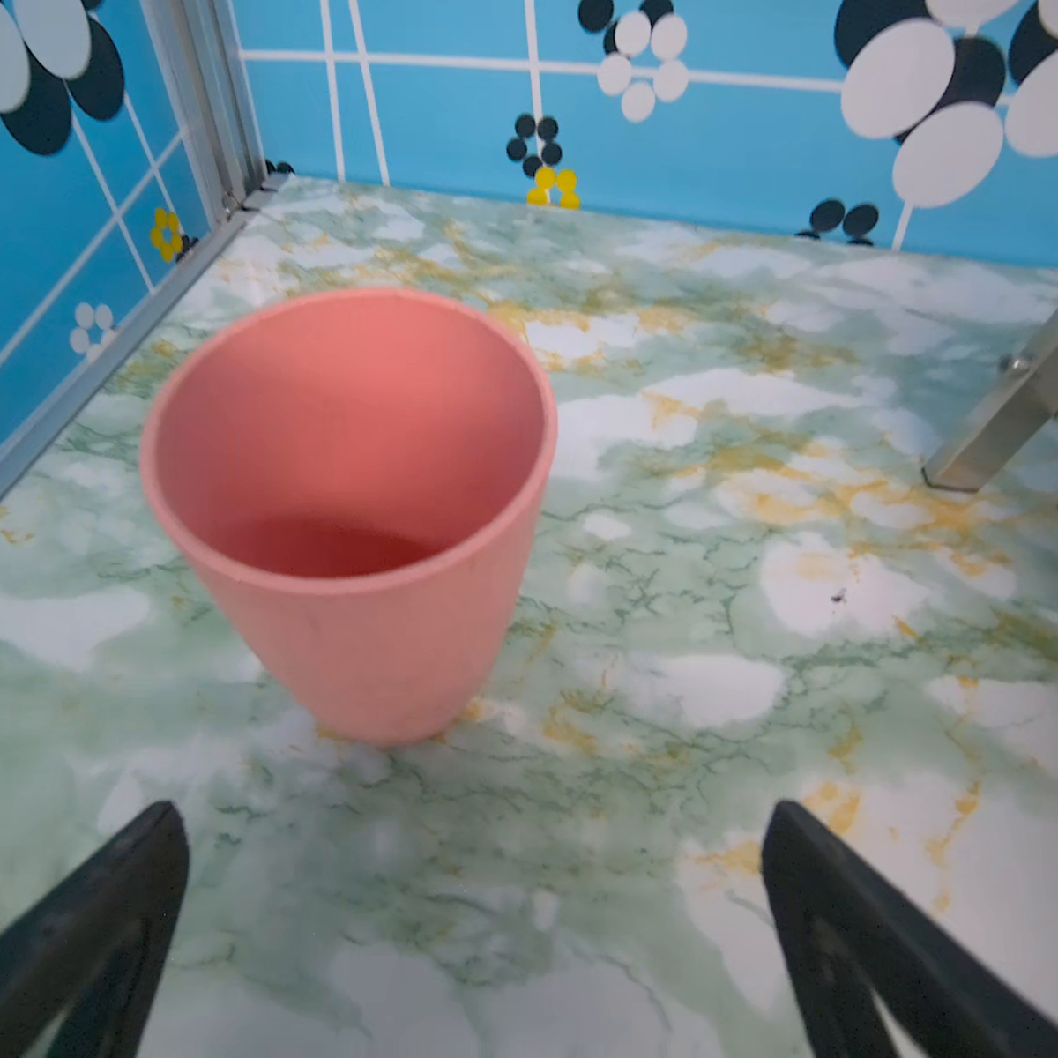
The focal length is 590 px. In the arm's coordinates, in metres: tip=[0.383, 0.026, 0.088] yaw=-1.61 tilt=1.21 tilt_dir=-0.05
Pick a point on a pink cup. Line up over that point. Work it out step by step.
Pink cup: pixel (348, 513)
Spot straight below the gripper: (455, 926)
Error right in the picture ≈ -0.034 m
Error up in the picture ≈ 0.092 m
Picture right, in the arm's axes = (cos(yaw), sin(yaw)) = (cos(-1.61), sin(-1.61)) = (-0.039, -0.999)
Picture up, in the arm's axes = (-sin(yaw), cos(yaw)) = (0.999, -0.039)
Move = error right · picture right + error up · picture up = -0.034 · (-0.039, -0.999) + 0.092 · (0.999, -0.039) = (0.093, 0.030) m
Goal = tip + move = (0.383, 0.026) + (0.093, 0.030) = (0.476, 0.056) m
Length of the move = √(0.093² + 0.030²) = 0.098 m
Lined up before the move (within 0.02 m)? 0.098 ≥ 0.02, so no
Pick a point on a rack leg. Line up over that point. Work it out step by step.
Rack leg: pixel (1054, 385)
Spot straight below the gripper: (455, 926)
Error right in the picture ≈ 0.213 m
Error up in the picture ≈ 0.143 m
Picture right, in the arm's axes = (cos(yaw), sin(yaw)) = (cos(-1.61), sin(-1.61)) = (-0.039, -0.999)
Picture up, in the arm's axes = (-sin(yaw), cos(yaw)) = (0.999, -0.039)
Move = error right · picture right + error up · picture up = 0.213 · (-0.039, -0.999) + 0.143 · (0.999, -0.039) = (0.135, -0.218) m
Goal = tip + move = (0.383, 0.026) + (0.135, -0.218) = (0.518, -0.192) m
Length of the move = √(0.135² + (-0.218)²) = 0.256 m
Lined up before the move (within 0.02 m)? 0.256 ≥ 0.02, so no
